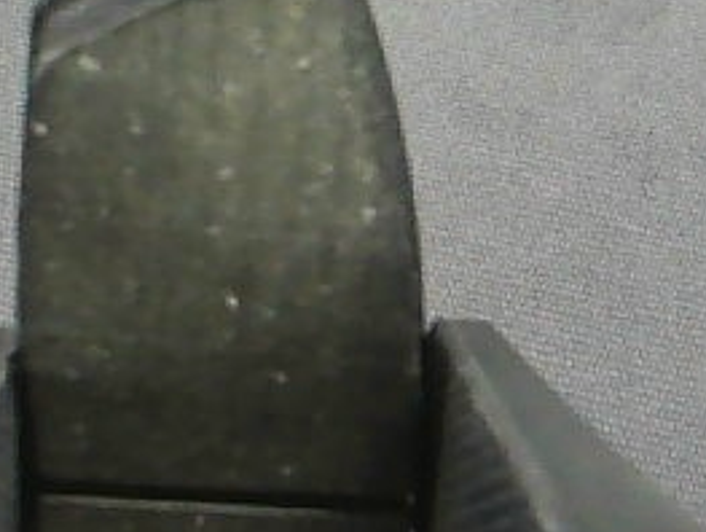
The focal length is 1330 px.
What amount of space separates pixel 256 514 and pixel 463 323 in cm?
2.4

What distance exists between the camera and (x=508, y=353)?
0.364ft

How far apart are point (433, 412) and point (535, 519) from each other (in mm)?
25

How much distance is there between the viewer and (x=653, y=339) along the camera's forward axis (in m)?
0.346

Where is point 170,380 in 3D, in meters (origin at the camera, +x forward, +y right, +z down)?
(0.111, -0.015, 0.009)

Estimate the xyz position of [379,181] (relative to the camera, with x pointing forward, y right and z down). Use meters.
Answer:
(0.109, 0.002, -0.007)

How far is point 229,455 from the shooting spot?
0.373ft

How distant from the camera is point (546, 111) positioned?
38.3 cm

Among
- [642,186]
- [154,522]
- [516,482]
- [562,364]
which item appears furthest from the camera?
[642,186]

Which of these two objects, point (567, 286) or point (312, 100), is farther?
point (567, 286)

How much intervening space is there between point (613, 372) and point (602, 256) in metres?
0.033

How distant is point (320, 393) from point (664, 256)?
0.261 meters

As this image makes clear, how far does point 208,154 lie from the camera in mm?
106

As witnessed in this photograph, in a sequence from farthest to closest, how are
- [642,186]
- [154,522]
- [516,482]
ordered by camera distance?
[642,186] > [154,522] > [516,482]

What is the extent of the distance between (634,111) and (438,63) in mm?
57

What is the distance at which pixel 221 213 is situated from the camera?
0.108 m

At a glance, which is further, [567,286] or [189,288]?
[567,286]

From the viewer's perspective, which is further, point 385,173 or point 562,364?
point 562,364

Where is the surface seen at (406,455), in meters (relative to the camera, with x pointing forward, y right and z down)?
(0.116, 0.004, 0.016)

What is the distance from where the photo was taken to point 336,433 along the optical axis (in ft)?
0.374

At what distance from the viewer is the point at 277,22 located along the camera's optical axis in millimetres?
105

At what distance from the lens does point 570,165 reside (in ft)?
1.224

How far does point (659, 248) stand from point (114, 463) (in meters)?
0.268
